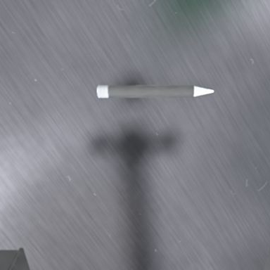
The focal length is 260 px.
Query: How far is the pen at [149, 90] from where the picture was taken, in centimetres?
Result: 20.0 centimeters.
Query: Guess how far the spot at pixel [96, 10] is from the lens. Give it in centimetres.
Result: 19.9 centimeters.
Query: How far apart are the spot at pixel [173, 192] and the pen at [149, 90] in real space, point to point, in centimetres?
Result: 9.1 centimeters.
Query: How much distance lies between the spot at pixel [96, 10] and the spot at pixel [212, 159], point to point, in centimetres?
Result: 15.3 centimeters.
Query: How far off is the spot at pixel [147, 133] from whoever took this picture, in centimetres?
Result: 21.6 centimeters.
